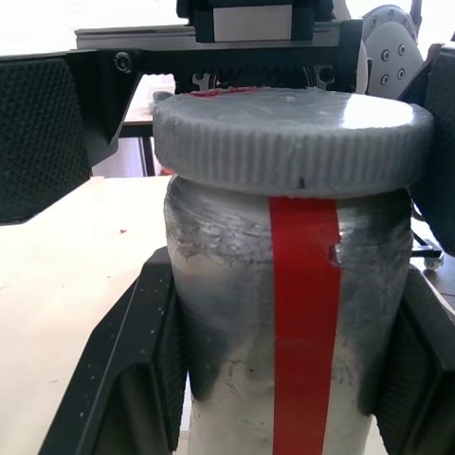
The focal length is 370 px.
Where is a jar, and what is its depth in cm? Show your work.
Position in the image: (292, 333)
Edge pixels: (172, 272), (407, 272)
Span in the image = 407 - 172 = 235 px
Physical span: about 4.1 cm
Distance from the camera = focal length * physical span / span in the image = 370 * 4.1 / 235 = 6.5 cm
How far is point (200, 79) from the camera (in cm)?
10.6
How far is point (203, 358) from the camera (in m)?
0.070
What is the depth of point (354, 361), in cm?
6.4
